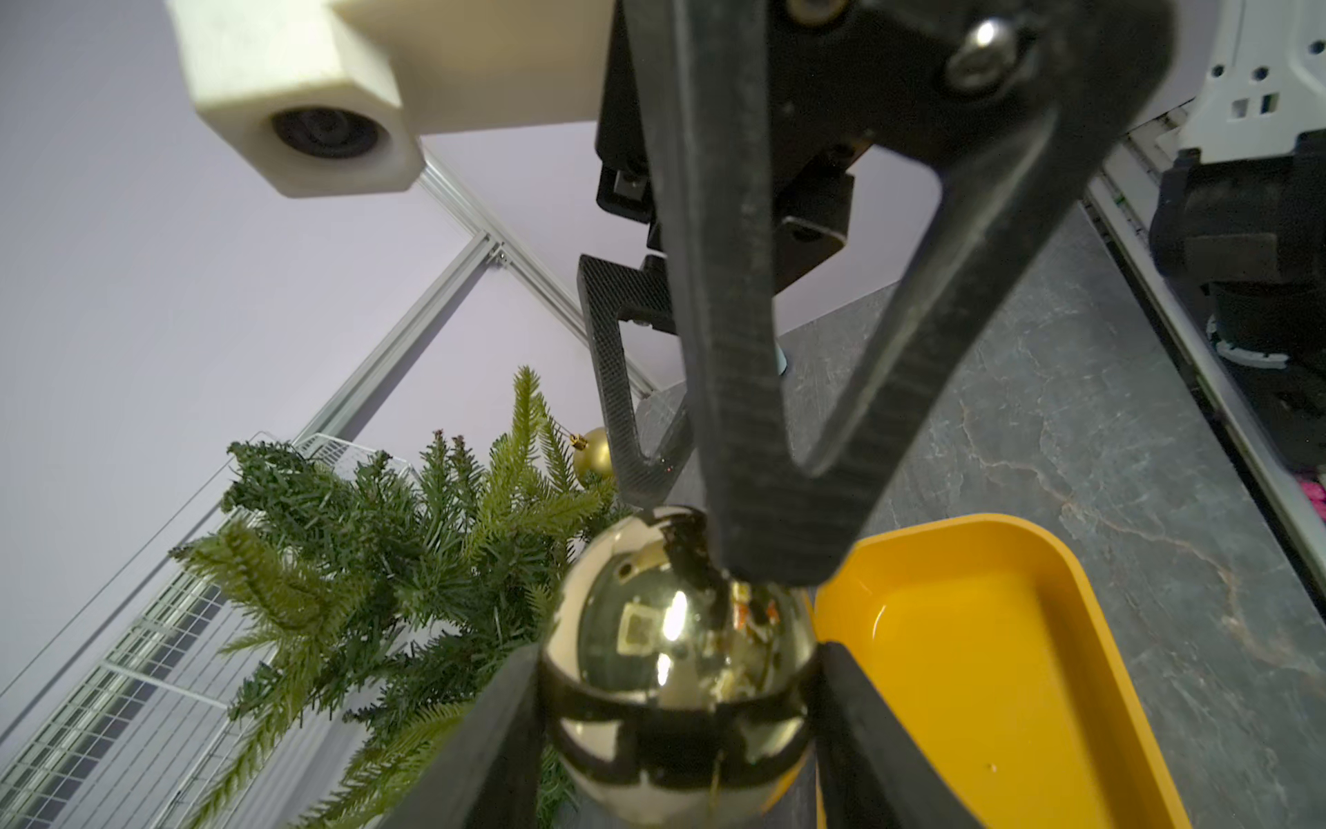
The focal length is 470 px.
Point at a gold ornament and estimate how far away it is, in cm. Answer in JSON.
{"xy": [679, 651], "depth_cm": 7.6}
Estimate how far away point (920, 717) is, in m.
0.321
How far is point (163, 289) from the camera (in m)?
0.500
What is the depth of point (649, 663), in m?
0.076
